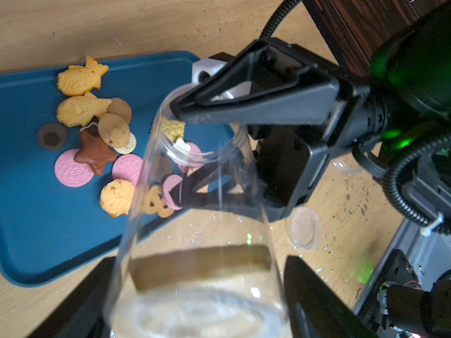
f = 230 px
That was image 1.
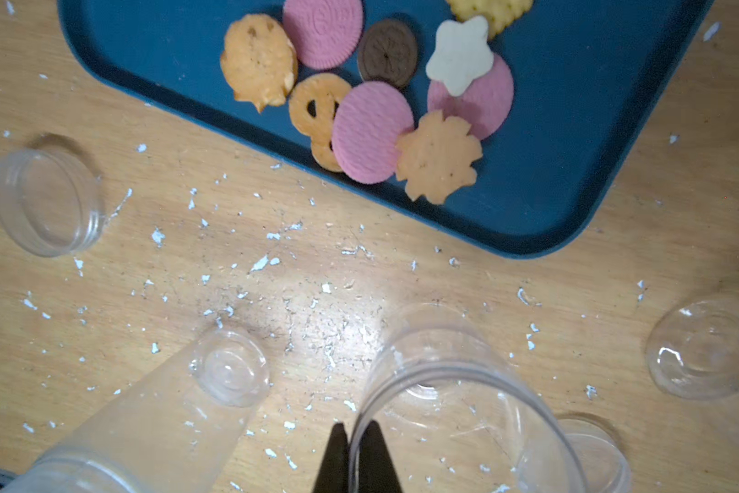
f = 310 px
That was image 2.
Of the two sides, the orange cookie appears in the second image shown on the left.
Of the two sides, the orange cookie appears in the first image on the left.
